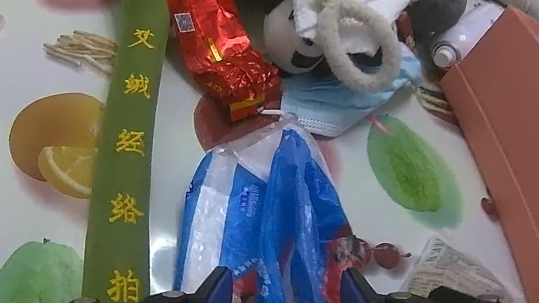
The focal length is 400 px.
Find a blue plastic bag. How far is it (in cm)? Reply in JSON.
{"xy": [263, 208], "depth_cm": 16.9}
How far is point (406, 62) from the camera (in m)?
0.302
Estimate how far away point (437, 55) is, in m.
0.377
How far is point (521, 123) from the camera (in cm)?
30.0
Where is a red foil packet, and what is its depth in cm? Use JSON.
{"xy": [221, 59], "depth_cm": 26.1}
